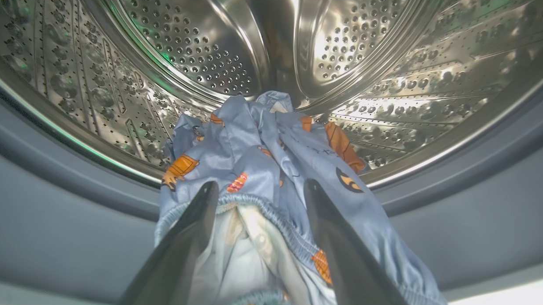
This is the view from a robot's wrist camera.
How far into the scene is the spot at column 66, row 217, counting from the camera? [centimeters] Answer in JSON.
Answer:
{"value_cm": 10.9}
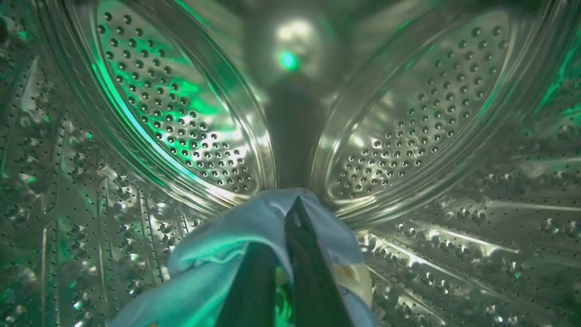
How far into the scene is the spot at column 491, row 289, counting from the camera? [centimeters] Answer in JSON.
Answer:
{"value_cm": 18.4}
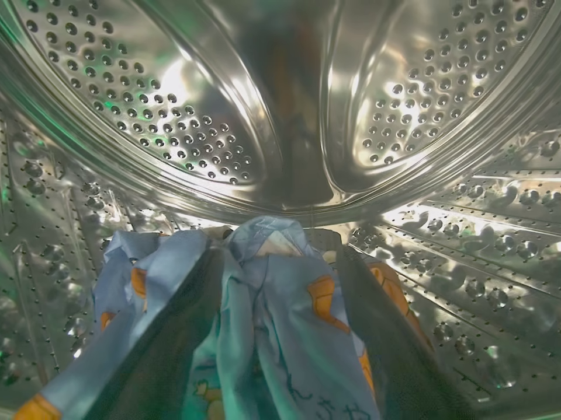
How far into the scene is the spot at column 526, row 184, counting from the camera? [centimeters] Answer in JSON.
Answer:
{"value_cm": 20.7}
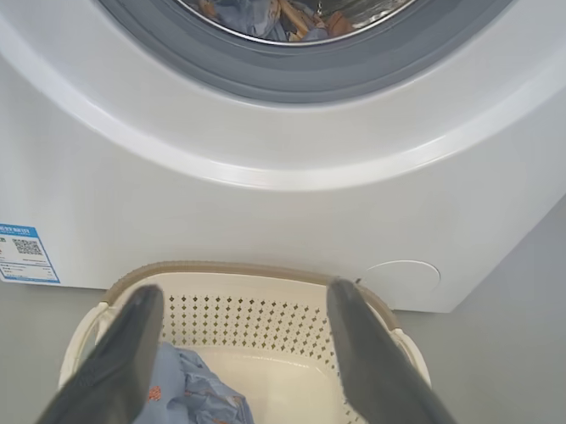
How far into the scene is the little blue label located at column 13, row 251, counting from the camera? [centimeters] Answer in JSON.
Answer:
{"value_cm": 42.7}
